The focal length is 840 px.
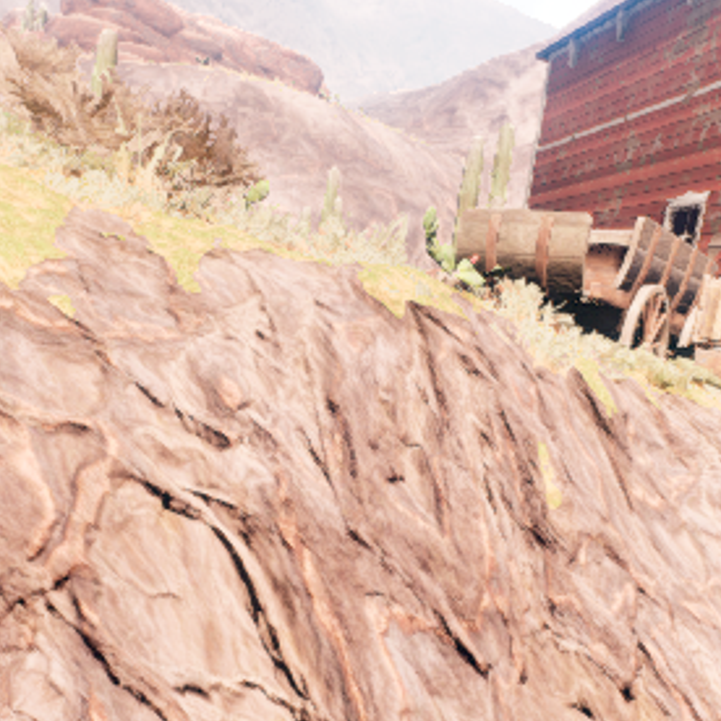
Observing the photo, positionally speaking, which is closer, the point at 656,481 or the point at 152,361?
the point at 152,361

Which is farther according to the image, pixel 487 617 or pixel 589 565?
pixel 589 565

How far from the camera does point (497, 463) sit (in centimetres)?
341

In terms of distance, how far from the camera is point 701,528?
4196 millimetres

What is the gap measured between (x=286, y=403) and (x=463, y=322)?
4.65 feet

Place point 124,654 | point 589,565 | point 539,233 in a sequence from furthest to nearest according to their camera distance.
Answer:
point 539,233, point 589,565, point 124,654

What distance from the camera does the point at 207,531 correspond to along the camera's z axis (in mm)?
2159

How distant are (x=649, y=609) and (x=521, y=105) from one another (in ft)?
187

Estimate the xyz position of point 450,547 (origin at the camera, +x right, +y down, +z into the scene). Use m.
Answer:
(0.31, 0.66, 2.85)

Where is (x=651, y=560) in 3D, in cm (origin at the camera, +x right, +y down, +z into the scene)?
(128, 90, 369)

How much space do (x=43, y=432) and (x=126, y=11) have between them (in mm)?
54206

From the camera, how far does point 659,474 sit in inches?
172

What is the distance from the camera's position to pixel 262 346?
115 inches

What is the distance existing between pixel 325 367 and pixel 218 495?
0.86m

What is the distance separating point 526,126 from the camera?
54672mm

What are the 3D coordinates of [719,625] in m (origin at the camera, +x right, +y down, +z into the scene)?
(1.54, 1.15, 3.58)

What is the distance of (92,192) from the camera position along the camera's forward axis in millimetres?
3377

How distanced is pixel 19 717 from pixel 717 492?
3984 mm

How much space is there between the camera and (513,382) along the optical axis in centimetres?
388

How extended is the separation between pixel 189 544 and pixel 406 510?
92 cm

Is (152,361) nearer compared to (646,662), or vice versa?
(152,361)

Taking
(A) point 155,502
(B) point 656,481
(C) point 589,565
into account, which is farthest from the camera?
(B) point 656,481

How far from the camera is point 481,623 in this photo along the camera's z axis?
2.72m
